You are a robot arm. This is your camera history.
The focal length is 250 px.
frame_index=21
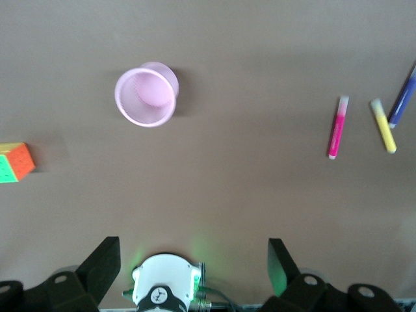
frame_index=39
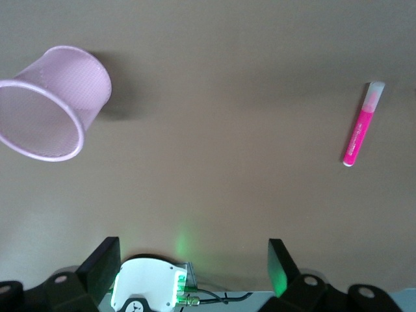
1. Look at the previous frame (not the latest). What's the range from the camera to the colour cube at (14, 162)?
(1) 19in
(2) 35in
1
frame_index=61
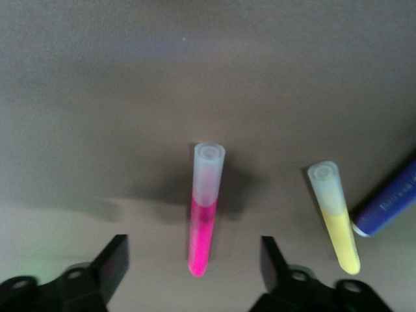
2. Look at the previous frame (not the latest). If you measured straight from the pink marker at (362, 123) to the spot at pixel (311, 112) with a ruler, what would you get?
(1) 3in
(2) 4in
1
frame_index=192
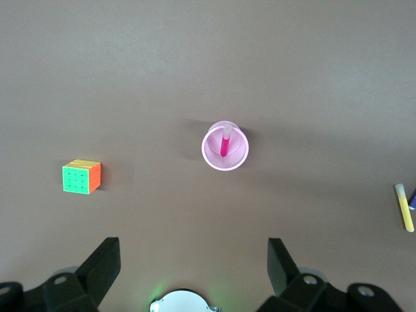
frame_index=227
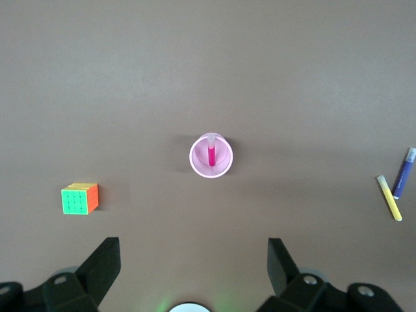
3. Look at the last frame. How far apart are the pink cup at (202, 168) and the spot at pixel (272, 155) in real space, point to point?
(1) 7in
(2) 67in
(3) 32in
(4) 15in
1
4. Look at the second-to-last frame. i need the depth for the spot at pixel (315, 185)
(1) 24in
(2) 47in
1
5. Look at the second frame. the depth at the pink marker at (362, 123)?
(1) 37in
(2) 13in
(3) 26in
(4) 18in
2
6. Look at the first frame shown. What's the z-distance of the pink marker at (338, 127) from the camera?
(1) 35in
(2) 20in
2
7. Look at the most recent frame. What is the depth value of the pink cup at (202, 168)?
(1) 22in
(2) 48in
1
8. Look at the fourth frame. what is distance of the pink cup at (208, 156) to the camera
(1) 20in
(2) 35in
1
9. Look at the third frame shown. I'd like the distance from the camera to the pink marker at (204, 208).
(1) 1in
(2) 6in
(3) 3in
2
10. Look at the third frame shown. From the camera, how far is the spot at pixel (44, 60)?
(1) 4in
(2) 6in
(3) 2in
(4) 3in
1
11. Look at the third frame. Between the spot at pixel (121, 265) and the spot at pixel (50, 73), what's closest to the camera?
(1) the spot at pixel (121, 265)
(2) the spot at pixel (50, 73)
2
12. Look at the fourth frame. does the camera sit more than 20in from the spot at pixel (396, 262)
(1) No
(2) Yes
2
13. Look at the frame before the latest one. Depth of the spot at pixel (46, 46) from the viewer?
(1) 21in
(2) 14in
1
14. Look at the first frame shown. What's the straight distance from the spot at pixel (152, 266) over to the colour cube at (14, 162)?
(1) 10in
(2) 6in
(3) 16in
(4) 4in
3
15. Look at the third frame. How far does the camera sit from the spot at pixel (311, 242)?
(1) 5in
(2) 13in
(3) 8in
3
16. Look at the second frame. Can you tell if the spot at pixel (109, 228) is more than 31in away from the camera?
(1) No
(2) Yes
1
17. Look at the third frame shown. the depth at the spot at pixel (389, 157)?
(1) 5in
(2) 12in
1
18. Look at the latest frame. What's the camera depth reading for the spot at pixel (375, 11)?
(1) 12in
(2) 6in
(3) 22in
3
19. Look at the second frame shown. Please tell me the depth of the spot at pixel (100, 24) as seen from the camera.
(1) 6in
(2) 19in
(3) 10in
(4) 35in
3
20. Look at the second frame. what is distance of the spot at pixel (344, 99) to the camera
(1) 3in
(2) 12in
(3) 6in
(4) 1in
2
